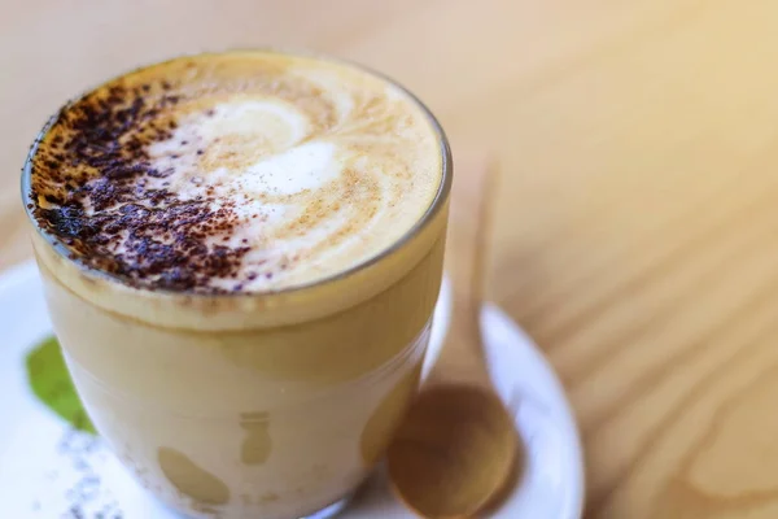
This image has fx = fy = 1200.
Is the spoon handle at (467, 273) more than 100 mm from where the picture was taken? Yep
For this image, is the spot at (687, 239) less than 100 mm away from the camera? Nope
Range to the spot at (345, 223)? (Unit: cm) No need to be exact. Approx. 23 cm
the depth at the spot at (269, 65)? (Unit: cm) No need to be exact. Approx. 28 cm
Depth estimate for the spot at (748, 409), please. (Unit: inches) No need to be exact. Approx. 11 in
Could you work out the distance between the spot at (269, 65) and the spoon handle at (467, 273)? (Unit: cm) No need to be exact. Approx. 8 cm
